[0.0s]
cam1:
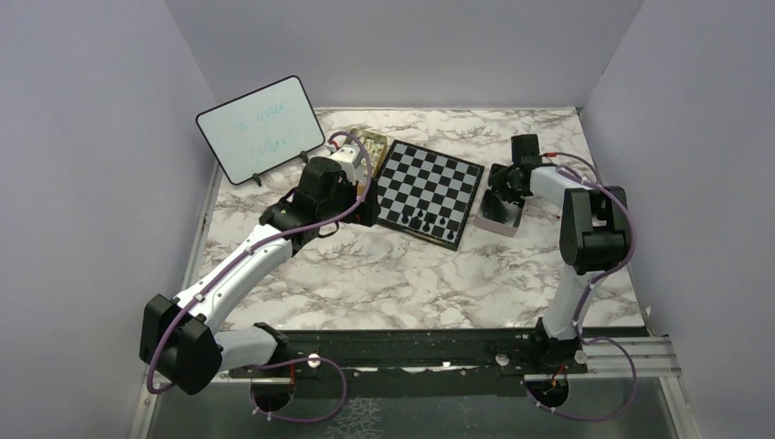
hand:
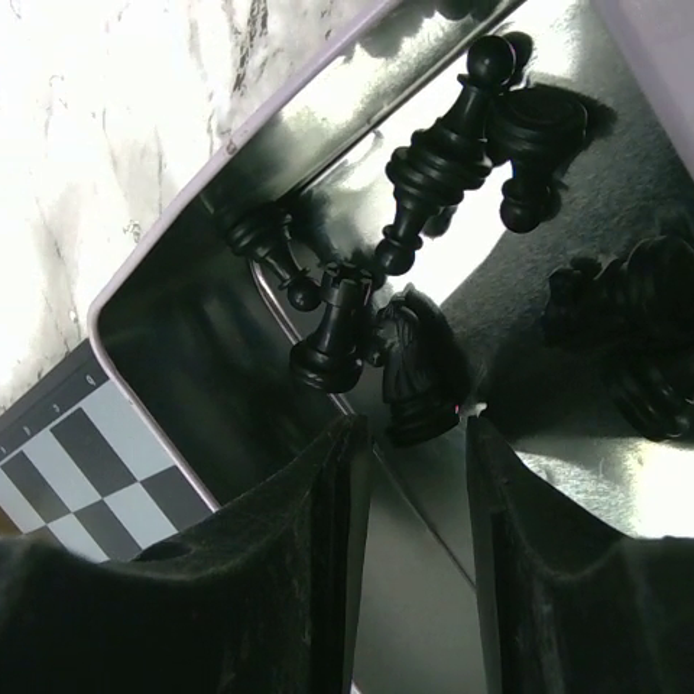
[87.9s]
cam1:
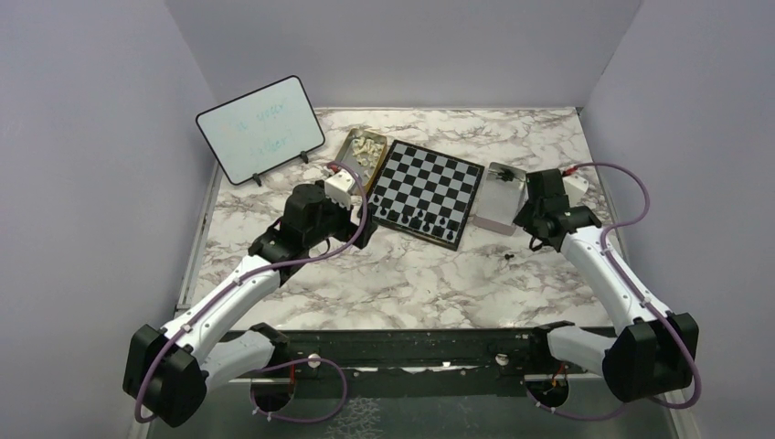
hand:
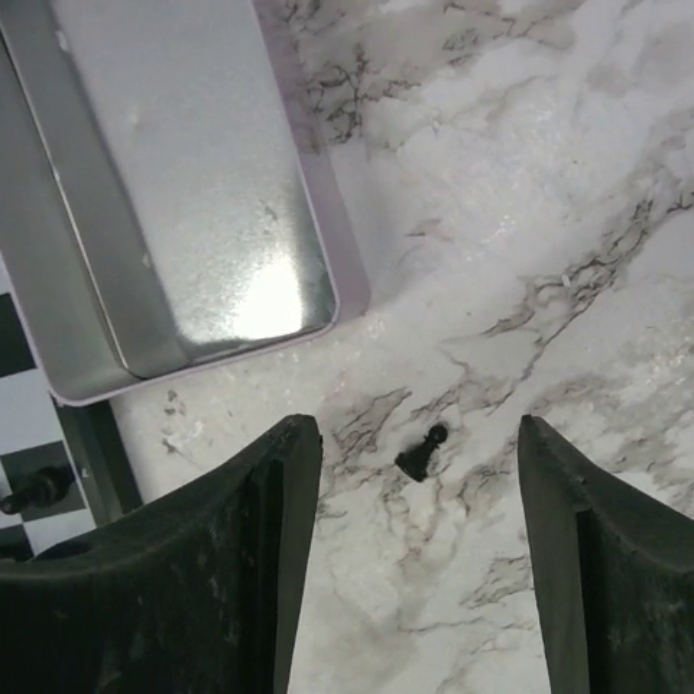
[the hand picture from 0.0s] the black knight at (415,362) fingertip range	1.8 cm
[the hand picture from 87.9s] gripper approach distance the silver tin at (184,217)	12.7 cm
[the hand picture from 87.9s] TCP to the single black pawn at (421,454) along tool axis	5.8 cm
